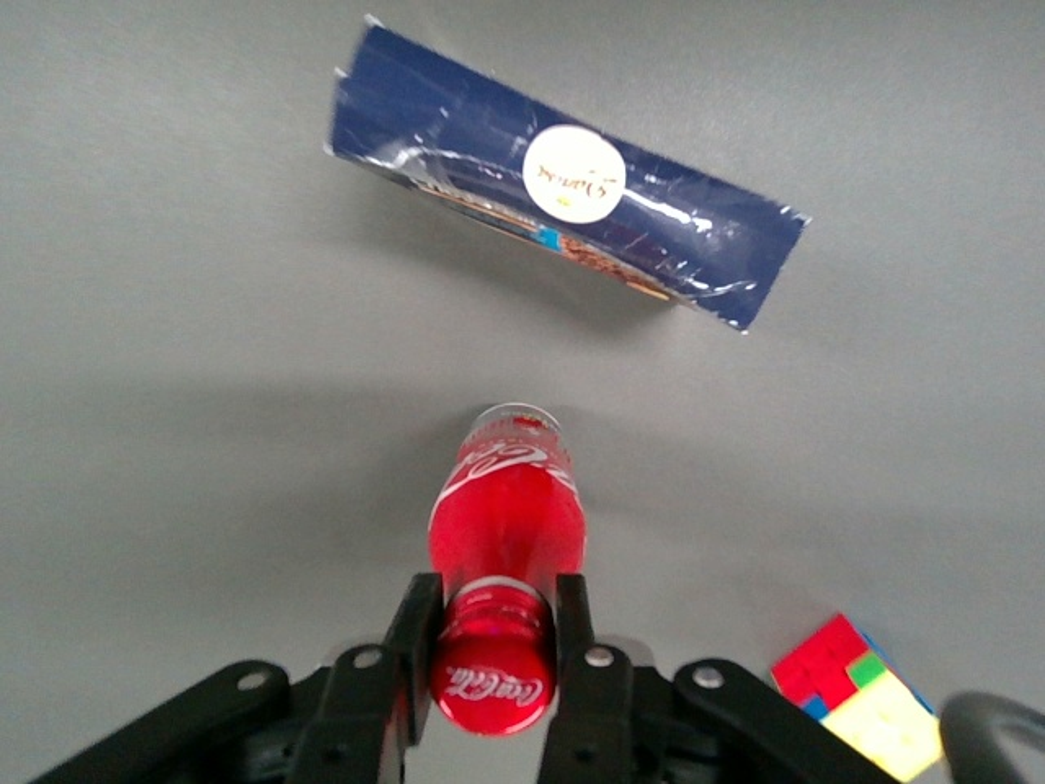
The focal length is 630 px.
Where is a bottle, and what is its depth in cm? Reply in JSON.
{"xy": [506, 530], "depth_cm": 18.2}
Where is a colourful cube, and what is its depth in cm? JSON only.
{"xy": [836, 677], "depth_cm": 33.5}
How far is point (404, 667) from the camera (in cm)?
11.9
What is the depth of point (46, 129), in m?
0.315
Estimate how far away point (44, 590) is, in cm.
36.9
